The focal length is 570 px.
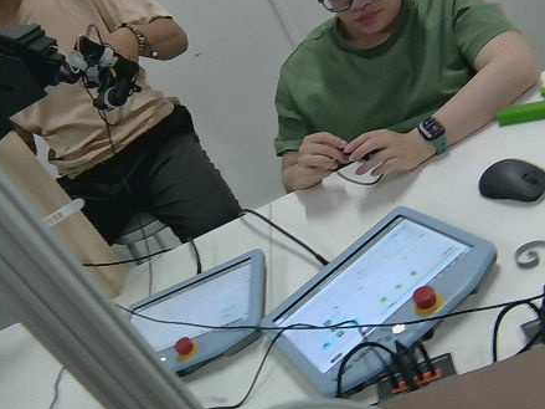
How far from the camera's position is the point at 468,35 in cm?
110.6

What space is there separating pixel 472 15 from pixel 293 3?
47.05 inches

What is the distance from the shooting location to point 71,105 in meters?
1.51

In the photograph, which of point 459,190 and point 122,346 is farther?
point 459,190

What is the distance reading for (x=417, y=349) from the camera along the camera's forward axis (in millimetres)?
694

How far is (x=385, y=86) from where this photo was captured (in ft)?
3.79

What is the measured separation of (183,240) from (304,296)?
630 millimetres

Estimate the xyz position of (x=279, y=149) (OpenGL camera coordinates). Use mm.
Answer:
(17, 122, -1291)

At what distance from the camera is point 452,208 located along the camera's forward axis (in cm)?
90.4

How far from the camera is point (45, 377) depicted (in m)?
1.11

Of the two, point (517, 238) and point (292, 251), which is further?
point (292, 251)

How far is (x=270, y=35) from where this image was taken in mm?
2252

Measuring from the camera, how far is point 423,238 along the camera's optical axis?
83.0 cm

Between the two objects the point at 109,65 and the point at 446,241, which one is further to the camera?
the point at 109,65

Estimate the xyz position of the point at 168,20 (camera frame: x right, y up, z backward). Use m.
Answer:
(-0.257, 0.453, -1.438)

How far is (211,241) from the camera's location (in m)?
1.21

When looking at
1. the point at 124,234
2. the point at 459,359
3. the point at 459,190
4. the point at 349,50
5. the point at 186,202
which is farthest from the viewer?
the point at 124,234

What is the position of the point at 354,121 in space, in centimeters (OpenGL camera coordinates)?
(16.8, 17.0, -118.9)

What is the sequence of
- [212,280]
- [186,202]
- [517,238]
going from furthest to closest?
[186,202] → [212,280] → [517,238]

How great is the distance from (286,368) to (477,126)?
1.848 ft

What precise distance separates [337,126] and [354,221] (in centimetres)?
27.7

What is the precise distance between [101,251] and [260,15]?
1.31 m

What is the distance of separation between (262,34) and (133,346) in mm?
1931
